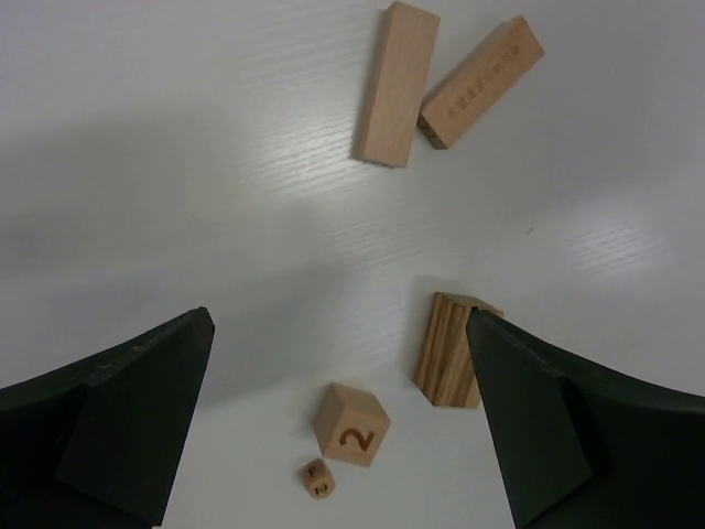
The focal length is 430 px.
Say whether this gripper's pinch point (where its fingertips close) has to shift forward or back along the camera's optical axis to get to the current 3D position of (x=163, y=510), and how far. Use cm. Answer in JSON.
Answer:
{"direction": "back", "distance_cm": 3.4}

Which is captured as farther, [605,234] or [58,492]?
[605,234]

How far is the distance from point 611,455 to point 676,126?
299mm

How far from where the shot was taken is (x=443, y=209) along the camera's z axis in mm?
248

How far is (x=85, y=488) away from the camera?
0.08 meters

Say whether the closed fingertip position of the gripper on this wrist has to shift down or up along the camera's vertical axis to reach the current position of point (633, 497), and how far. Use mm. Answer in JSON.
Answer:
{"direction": "down", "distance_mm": 17}

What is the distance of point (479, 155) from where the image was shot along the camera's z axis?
0.809ft

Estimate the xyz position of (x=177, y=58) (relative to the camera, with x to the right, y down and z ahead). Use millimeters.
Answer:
(-82, -95, 196)

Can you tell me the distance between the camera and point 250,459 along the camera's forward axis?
248 millimetres

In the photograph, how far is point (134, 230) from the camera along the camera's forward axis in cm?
20.7

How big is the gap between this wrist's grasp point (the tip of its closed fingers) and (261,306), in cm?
9.3

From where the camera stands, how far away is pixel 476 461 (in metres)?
0.29

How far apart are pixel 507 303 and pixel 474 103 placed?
0.12 m

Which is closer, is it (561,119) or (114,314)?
(114,314)

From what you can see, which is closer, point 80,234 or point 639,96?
point 80,234

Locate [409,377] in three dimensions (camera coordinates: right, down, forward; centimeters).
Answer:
(3.2, 6.9, 26.5)

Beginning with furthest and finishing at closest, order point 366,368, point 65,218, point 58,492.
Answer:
point 366,368, point 65,218, point 58,492

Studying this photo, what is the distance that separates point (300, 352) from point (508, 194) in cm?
15.3

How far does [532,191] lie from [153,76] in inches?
8.43

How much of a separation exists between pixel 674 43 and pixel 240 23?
26.2cm

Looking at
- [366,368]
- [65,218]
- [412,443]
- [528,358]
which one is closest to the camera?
[528,358]

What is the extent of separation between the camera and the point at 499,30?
0.759ft

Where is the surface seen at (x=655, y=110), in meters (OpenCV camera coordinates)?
(0.191, -0.099, 0.273)

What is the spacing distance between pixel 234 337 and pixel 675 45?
0.32 m

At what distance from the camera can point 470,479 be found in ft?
0.97

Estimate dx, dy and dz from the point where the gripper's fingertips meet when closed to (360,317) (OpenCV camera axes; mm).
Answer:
(9, 12, 99)

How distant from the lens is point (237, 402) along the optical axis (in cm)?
23.9
